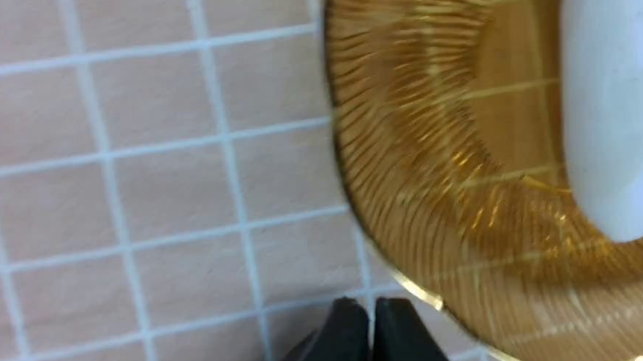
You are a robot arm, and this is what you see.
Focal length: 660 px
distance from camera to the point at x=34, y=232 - 0.27 meters
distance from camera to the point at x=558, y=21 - 0.30 meters
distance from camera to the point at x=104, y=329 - 0.28 meters
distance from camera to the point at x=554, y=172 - 0.30 meters
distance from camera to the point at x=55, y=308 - 0.28 meters
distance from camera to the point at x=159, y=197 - 0.28 meters
